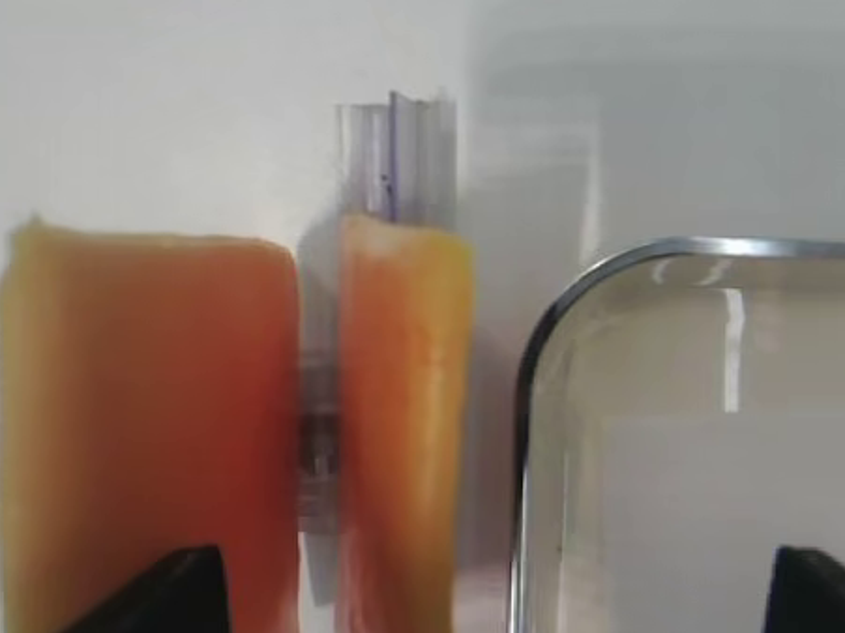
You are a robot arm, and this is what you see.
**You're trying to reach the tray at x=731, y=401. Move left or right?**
Right, no doubt.

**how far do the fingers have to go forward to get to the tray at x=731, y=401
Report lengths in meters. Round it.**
About 0.07 meters, forward only.

